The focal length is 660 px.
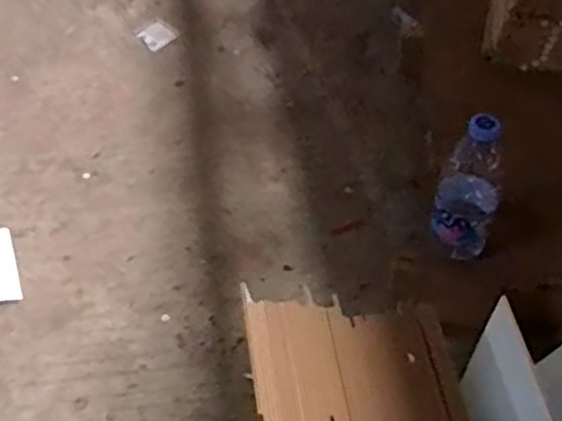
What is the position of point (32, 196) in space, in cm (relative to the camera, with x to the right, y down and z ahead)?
(-38.6, -2.1, 103.7)

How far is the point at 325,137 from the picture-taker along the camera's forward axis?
1.099 m

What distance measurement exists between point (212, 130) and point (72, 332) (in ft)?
1.311

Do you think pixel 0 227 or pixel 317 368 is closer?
pixel 317 368

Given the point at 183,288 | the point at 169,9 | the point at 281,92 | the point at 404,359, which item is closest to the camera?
the point at 404,359

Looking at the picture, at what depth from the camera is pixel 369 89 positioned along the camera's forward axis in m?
1.200

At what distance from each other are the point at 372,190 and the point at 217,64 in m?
0.385

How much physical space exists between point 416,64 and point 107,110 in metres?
0.556

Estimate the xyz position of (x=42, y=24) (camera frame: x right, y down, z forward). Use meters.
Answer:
(-0.465, -0.364, 1.301)

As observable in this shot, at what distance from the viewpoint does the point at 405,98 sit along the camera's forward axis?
3.816ft

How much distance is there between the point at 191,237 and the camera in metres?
0.965

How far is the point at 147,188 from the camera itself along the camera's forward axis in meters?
1.037

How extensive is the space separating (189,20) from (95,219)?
0.489 m

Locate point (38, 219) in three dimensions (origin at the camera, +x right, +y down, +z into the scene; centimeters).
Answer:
(-36.7, 1.4, 101.0)

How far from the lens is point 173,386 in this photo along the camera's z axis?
32.81 inches

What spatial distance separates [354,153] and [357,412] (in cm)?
66.0

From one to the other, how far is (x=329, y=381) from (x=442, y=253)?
36.0 centimetres

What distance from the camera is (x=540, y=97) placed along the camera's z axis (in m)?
1.050

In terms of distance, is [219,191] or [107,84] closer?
[219,191]

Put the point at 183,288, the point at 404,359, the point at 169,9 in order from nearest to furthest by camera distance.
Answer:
the point at 404,359, the point at 183,288, the point at 169,9

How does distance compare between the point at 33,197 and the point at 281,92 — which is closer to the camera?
the point at 33,197

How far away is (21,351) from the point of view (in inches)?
34.00

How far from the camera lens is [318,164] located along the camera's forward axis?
1055 mm
